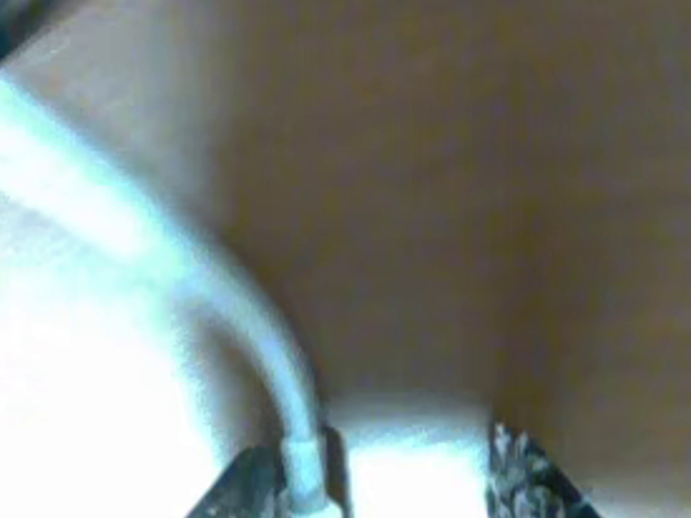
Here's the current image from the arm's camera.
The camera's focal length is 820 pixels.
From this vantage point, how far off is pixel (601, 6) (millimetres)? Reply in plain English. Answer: Pixel (601, 6) lies at roughly 78 millimetres from the camera.
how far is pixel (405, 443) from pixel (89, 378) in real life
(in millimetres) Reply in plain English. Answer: The vector from pixel (89, 378) to pixel (405, 443) has a length of 39 millimetres.
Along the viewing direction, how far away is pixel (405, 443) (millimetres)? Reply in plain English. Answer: The camera sees pixel (405, 443) at a depth of 97 millimetres.
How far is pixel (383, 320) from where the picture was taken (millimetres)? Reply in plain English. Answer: Pixel (383, 320) has a depth from the camera of 92 millimetres.
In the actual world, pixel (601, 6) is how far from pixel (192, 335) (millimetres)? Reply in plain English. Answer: A straight line from pixel (601, 6) to pixel (192, 335) would be 57 millimetres long.
